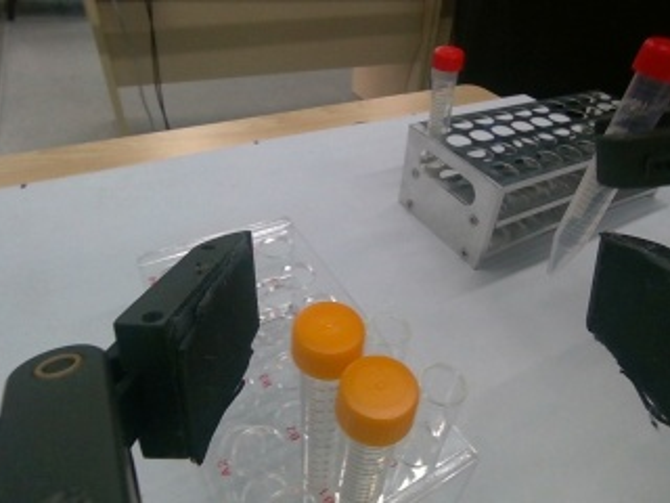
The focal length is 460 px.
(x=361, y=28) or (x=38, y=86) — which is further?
(x=38, y=86)

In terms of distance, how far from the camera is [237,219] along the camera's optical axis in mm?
372

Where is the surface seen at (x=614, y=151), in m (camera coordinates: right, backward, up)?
(0.115, -0.176, 0.041)

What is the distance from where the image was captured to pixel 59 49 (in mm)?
2759

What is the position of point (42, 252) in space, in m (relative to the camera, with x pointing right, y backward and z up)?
(-0.201, -0.332, -0.001)

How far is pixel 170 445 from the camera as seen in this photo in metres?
0.071

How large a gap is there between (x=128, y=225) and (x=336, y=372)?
0.938 feet

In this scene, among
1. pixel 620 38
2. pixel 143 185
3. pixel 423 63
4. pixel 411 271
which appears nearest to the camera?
pixel 411 271

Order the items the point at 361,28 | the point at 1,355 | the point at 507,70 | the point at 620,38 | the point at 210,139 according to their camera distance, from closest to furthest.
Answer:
1. the point at 1,355
2. the point at 210,139
3. the point at 620,38
4. the point at 507,70
5. the point at 361,28

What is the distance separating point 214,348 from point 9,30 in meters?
3.742

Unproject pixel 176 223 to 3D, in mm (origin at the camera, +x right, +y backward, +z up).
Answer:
(-121, -364, 22)

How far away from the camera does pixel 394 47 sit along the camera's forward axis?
5.679 ft

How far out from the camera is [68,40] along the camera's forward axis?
113.26 inches

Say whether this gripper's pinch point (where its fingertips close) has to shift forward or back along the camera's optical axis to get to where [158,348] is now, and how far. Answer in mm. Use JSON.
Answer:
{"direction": "back", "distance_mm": 44}

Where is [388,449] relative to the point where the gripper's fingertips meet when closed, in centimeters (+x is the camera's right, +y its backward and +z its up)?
(-0.6, -0.7, -5.0)

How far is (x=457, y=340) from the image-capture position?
281 millimetres

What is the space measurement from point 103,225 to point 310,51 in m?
1.451

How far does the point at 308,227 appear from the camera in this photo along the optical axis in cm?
36.7

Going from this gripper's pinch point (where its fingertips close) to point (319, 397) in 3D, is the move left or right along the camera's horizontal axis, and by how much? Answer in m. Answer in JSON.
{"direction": "left", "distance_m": 0.025}

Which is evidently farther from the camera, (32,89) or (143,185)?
(32,89)

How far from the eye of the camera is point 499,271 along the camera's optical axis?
1.090 ft

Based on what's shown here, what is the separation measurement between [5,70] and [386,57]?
1998 mm

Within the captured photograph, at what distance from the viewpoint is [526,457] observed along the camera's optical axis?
223 millimetres

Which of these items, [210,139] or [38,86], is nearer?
[210,139]

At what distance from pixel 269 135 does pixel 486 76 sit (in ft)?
3.740

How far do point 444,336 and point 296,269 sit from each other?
0.115 m

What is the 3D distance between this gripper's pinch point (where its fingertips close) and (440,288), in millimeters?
216
